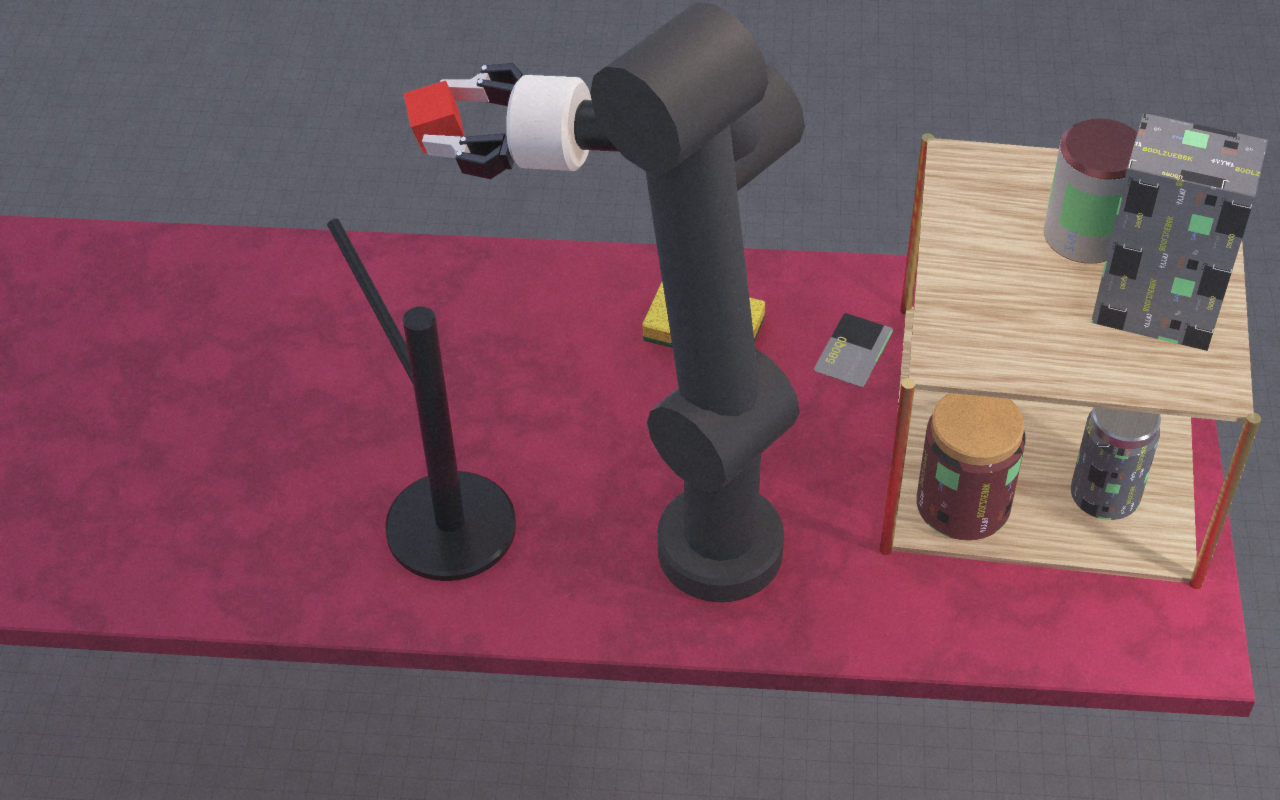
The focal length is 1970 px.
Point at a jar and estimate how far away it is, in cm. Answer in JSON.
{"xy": [1114, 462], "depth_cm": 176.5}
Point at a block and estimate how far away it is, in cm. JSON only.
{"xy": [433, 112], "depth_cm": 169.8}
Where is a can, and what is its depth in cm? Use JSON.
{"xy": [1088, 188], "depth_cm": 165.8}
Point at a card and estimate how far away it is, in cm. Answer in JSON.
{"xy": [853, 350], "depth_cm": 198.4}
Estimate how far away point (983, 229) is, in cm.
175.8
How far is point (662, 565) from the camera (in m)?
1.806
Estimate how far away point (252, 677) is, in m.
2.549
